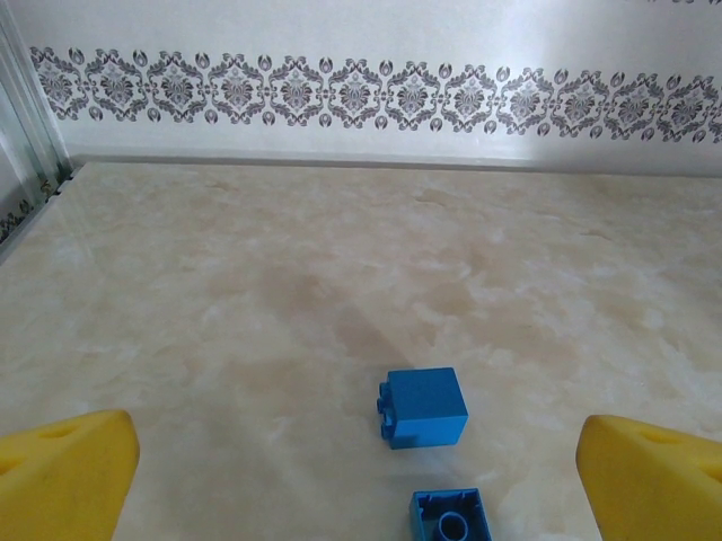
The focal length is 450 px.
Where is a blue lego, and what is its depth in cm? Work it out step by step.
Position in the image: (420, 402)
Edge pixels: (419, 369), (425, 446)
Span in the image = sqrt((425 - 419)^2 + (446 - 369)^2) = 77 px
Real span ≈ 4.2 cm
Distance from the camera = focal length * real span / span in the image = 450 * 4.2 / 77 = 24.5 cm
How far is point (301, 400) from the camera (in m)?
0.270
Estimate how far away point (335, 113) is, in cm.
46.5
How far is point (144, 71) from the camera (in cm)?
43.2
